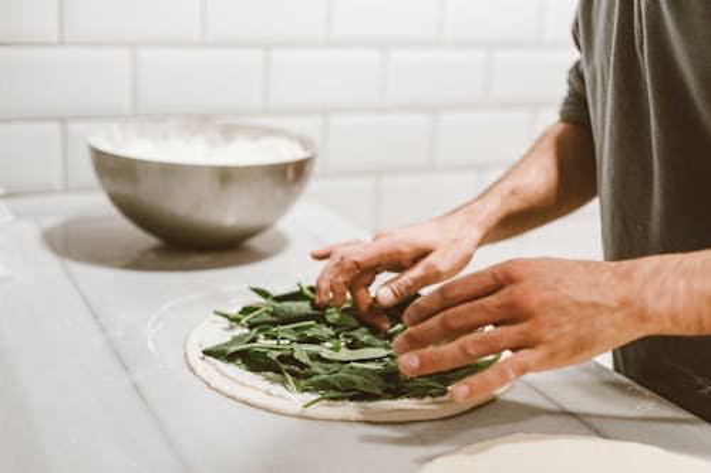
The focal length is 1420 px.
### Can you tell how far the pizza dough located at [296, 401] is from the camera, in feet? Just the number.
4.5

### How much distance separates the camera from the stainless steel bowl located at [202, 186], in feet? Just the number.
5.5

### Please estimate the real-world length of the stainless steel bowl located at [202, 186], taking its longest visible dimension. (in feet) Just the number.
0.8

